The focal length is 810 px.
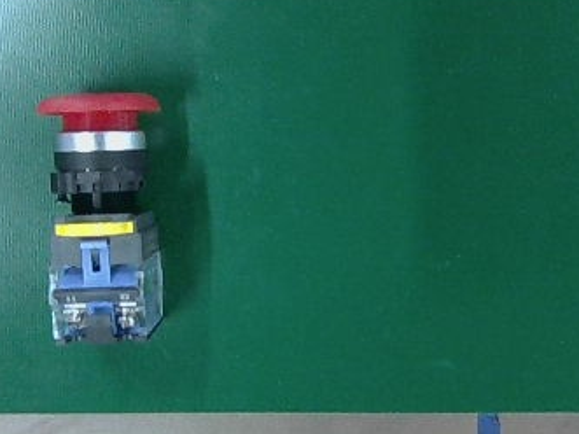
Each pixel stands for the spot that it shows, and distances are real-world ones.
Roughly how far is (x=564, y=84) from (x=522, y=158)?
0.03 meters

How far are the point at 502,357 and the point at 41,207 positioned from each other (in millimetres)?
171

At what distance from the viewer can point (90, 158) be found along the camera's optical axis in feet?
0.85

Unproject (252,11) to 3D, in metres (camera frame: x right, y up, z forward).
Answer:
(-0.013, 0.071, 0.281)

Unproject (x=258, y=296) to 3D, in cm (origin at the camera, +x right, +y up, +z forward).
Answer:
(-1.1, -2.8, 28.7)

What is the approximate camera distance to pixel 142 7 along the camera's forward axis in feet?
0.93

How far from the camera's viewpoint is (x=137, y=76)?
28.4cm

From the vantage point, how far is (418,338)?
286mm

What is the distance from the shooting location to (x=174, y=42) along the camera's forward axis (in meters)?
0.28

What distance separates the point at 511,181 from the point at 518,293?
1.55 inches

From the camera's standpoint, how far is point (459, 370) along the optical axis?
28.5 cm

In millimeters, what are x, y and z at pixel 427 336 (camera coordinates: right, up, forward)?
(49, -42, 286)

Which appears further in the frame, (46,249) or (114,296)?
(46,249)

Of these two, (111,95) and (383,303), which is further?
(383,303)

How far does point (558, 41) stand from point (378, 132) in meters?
0.07

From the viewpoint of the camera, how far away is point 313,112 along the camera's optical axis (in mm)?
284

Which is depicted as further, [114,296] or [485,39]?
[485,39]

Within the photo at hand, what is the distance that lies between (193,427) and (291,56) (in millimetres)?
174

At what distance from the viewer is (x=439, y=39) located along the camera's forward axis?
0.28 meters

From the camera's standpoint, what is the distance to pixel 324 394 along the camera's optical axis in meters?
0.29

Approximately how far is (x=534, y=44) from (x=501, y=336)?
0.10 meters
